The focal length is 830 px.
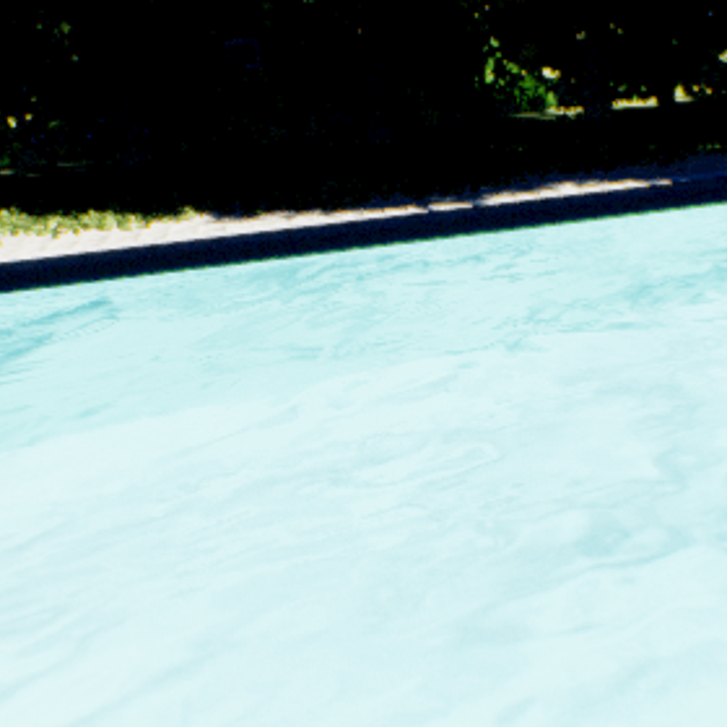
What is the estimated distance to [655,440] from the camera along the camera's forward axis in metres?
8.98

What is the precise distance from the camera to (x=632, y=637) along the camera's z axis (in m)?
6.27

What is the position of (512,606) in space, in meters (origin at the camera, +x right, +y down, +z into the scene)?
(1.23, 2.00, 6.82)

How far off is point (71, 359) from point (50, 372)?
31cm

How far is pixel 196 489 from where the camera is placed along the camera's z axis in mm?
9601

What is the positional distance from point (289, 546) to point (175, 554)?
3.87ft

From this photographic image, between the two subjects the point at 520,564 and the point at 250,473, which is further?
the point at 250,473

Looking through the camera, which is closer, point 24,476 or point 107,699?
point 107,699

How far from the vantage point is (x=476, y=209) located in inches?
417

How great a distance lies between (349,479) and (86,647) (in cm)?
321

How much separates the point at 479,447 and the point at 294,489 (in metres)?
2.13

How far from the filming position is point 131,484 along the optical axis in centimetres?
998

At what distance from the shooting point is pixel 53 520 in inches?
372

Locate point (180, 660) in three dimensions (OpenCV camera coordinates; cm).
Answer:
(-149, 243, 687)

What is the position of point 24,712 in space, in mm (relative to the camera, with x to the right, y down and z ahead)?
(-2639, 2727, 6596)

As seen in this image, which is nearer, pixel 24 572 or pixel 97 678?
pixel 97 678

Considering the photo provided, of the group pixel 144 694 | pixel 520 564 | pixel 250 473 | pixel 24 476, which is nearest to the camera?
pixel 144 694

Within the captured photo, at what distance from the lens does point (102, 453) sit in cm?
1095

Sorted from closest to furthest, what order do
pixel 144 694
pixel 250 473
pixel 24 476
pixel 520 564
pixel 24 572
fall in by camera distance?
pixel 144 694
pixel 520 564
pixel 24 572
pixel 250 473
pixel 24 476

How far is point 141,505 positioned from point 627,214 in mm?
7150

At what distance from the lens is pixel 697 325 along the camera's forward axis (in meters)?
11.6

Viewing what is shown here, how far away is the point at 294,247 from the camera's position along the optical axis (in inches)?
413

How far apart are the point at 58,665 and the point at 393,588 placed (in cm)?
288
